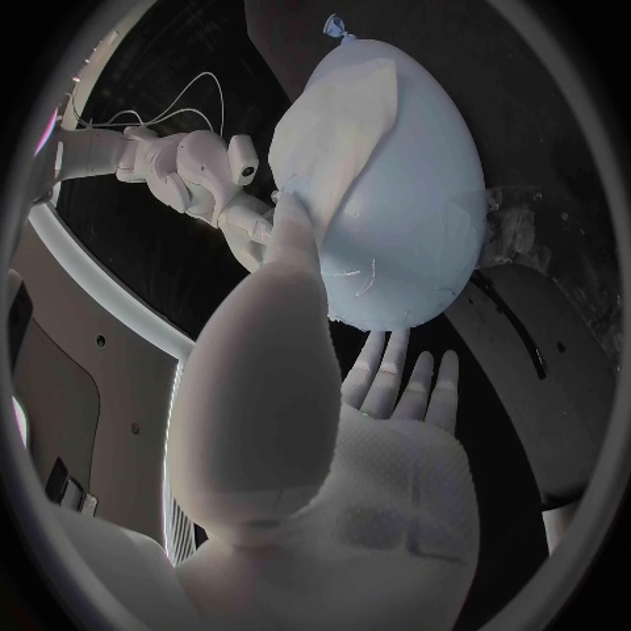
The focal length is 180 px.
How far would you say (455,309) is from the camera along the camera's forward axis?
239mm

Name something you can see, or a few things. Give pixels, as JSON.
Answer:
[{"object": "balloon", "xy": [409, 209]}, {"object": "mask", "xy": [335, 146]}]
